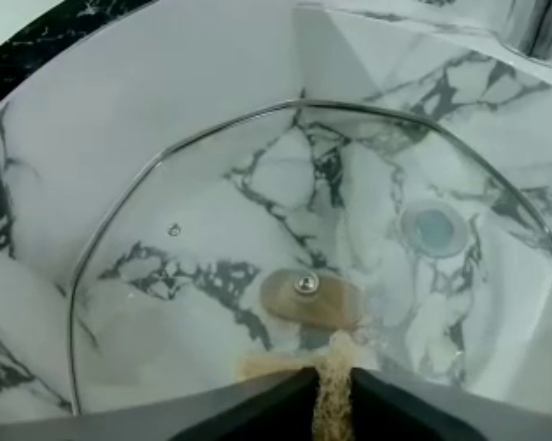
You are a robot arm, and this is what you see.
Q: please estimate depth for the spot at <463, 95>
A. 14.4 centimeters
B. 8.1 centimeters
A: A
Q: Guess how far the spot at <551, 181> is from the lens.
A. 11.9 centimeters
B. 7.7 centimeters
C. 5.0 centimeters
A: A
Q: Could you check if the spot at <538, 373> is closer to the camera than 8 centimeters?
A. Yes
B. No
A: B
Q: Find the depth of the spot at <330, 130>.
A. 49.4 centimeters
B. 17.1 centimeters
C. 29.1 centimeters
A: C
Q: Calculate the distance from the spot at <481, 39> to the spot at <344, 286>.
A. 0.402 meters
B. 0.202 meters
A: B
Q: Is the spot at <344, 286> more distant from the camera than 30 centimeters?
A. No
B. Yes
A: A
